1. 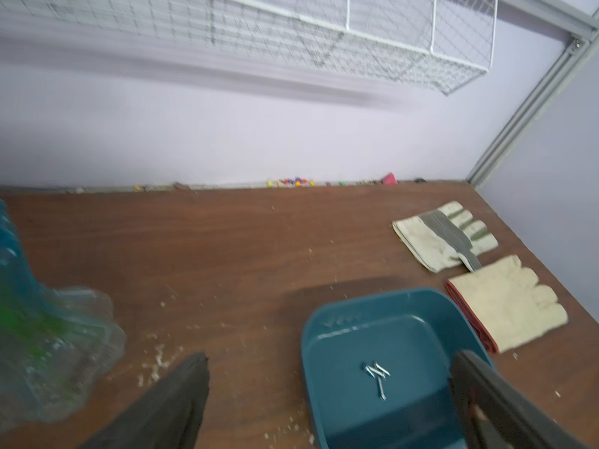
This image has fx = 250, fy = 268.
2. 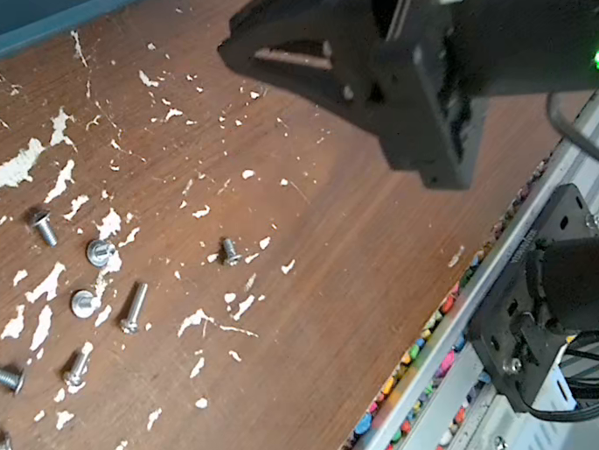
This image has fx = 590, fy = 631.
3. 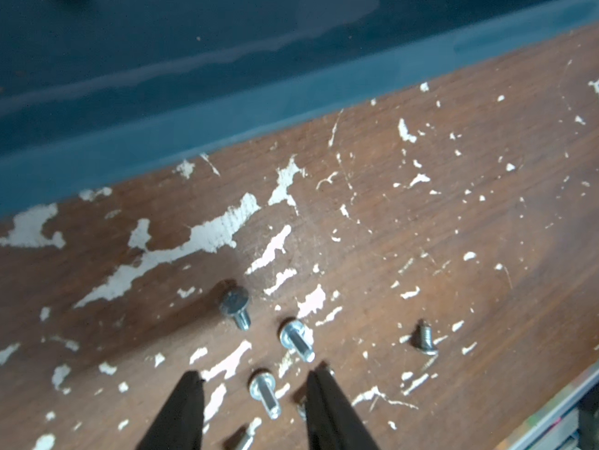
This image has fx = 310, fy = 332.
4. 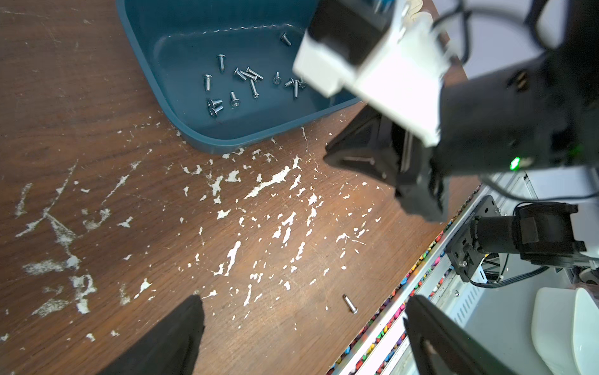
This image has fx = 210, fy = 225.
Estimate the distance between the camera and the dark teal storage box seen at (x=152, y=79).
168 mm
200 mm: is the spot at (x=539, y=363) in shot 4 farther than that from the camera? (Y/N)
Y
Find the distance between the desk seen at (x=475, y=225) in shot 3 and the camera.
175 mm
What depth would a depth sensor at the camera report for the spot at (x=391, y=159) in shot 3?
138 mm
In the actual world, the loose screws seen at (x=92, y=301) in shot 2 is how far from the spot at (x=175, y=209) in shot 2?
67 mm
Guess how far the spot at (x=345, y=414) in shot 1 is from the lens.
300 mm
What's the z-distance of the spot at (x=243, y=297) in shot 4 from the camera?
231 mm
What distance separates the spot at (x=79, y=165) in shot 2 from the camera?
270 mm
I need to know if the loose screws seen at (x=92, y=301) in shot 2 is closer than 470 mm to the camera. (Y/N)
Y
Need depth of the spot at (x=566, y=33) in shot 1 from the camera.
469 mm
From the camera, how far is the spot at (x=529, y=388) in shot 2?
475 mm
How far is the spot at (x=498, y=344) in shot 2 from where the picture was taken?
463 mm
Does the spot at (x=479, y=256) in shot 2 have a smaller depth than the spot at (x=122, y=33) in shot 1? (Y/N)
N
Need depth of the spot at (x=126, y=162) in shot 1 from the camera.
459 mm
